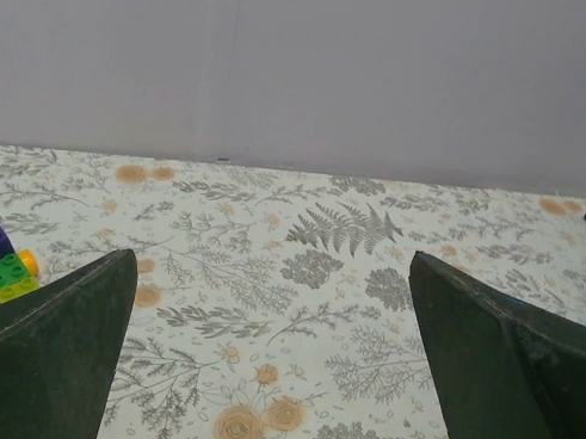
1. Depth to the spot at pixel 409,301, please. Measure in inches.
20.4 inches
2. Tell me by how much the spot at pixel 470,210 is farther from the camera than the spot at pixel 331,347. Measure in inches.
8.4 inches
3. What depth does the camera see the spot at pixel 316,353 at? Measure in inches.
17.6 inches
